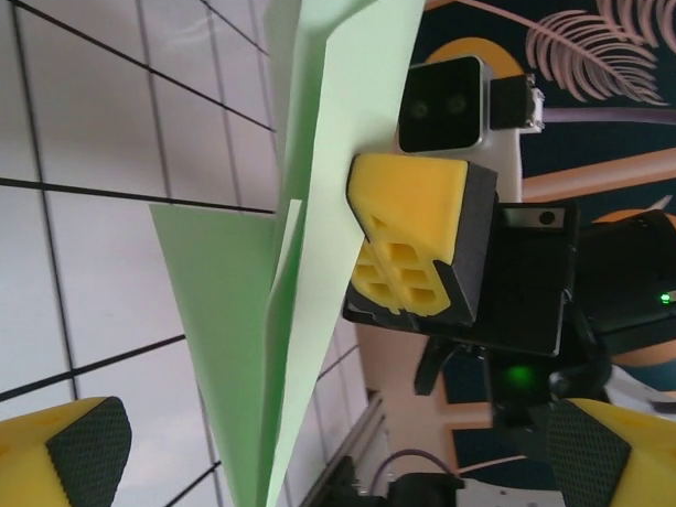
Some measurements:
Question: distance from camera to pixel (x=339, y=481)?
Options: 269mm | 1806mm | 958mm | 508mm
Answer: 508mm

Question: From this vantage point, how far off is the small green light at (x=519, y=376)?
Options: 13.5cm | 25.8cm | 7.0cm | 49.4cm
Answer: 25.8cm

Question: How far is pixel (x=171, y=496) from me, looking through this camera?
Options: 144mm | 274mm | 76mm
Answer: 274mm

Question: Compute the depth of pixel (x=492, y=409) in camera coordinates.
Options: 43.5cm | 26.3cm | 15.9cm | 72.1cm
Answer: 26.3cm

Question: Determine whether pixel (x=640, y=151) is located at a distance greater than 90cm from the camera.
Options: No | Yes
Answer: No

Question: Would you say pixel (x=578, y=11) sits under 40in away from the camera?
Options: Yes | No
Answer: Yes

